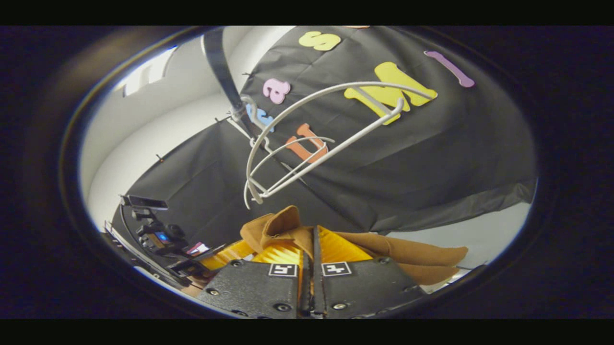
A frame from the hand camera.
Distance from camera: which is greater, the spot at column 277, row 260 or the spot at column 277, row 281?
the spot at column 277, row 260

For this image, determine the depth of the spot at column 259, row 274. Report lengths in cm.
6.8 centimeters

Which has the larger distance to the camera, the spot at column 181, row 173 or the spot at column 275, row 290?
the spot at column 181, row 173

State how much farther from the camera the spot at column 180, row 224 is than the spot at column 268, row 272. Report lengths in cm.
107.6 centimeters

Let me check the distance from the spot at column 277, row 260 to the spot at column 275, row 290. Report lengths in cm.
3.4 centimeters

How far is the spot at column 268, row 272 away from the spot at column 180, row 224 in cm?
162.4 centimeters

